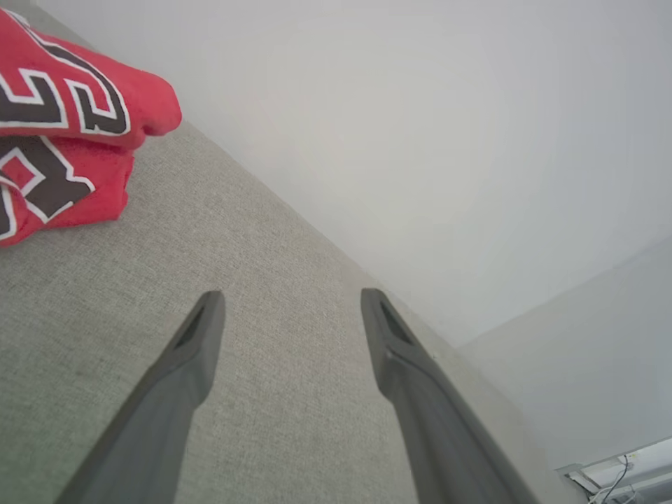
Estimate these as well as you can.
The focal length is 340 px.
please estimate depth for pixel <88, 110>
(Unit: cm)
12.7 centimeters
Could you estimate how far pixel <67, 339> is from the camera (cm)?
13.5 centimeters
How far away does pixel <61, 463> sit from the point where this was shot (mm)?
113 millimeters
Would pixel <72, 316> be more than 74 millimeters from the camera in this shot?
Yes
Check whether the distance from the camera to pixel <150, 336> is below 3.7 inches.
No
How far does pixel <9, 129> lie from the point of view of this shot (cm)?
10.5 centimeters
